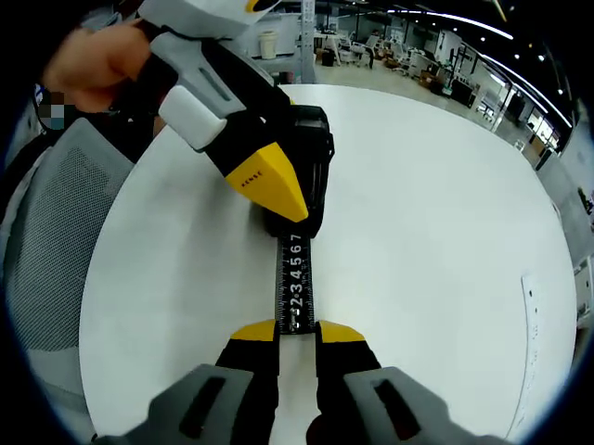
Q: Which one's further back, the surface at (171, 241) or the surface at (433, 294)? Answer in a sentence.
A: The surface at (171, 241) lies farther out.
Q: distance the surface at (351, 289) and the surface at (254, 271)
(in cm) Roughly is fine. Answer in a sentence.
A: It comes to 7 centimeters.
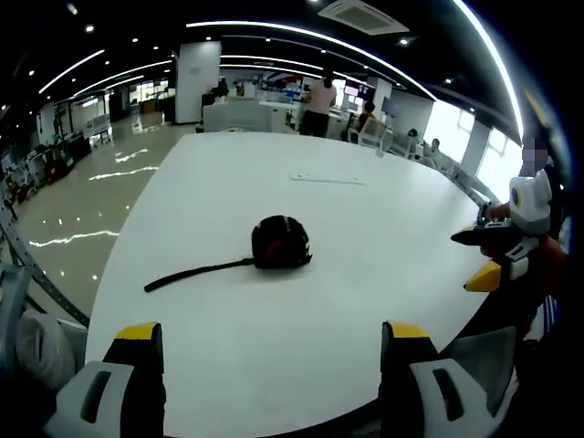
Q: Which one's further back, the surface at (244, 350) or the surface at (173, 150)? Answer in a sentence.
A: The surface at (173, 150) lies farther out.
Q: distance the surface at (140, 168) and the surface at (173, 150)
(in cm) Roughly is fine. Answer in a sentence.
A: It comes to 248 centimeters.
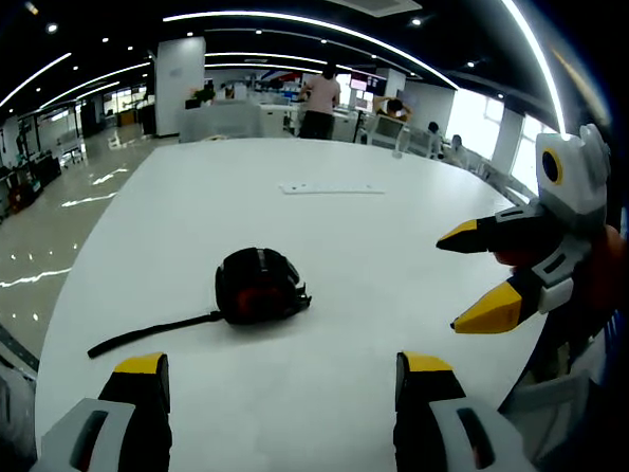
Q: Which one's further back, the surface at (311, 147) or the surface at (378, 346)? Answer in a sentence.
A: The surface at (311, 147) lies farther out.
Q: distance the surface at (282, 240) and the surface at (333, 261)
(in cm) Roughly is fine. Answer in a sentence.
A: It comes to 9 centimeters.
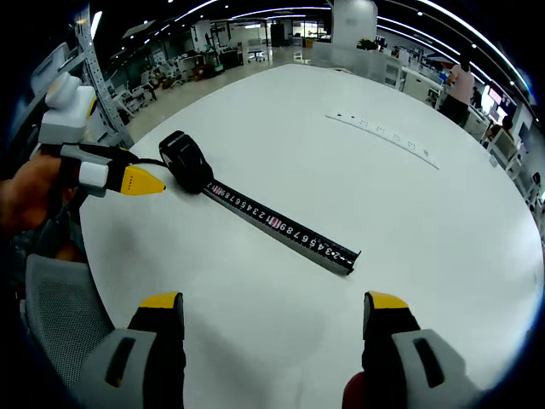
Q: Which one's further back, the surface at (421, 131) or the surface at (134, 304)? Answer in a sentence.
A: The surface at (421, 131) lies farther out.
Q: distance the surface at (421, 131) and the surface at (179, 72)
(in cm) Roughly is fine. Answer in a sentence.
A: It comes to 548 centimeters.
